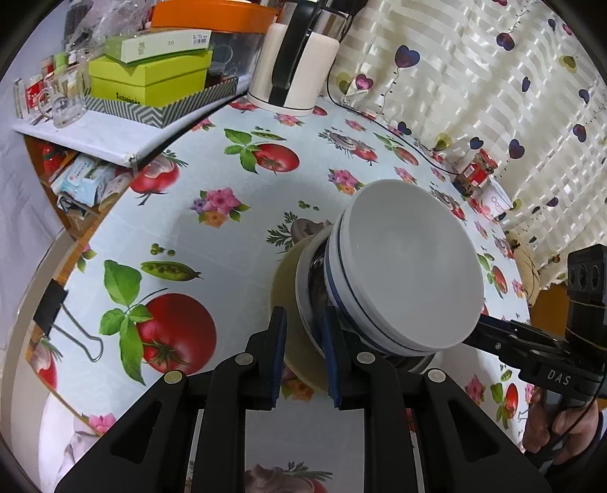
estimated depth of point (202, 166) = 250 millimetres
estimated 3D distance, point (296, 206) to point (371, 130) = 375 millimetres
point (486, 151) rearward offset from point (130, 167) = 241 millimetres
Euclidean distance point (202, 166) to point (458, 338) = 295 millimetres
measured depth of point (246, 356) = 78 millimetres
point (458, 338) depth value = 98 millimetres
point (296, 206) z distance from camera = 261 millimetres
